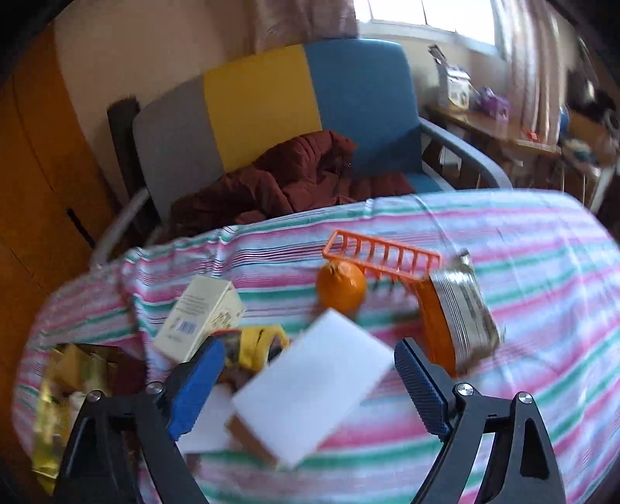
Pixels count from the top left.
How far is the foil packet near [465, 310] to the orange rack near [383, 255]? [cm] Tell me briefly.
Close to 14.1 centimeters.

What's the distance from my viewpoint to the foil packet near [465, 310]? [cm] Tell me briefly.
Somewhere near 16.4 centimeters.

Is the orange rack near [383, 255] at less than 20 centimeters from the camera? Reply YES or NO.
NO

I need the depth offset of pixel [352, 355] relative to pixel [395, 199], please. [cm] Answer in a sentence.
That's about -22.5 centimeters.

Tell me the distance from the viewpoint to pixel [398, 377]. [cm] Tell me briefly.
Estimated at 19.0 centimeters.

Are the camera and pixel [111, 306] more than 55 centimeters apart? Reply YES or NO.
NO

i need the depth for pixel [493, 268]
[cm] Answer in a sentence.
I'd say 24.2 centimeters.

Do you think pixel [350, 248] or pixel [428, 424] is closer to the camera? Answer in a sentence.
Pretty sure it's pixel [428, 424].

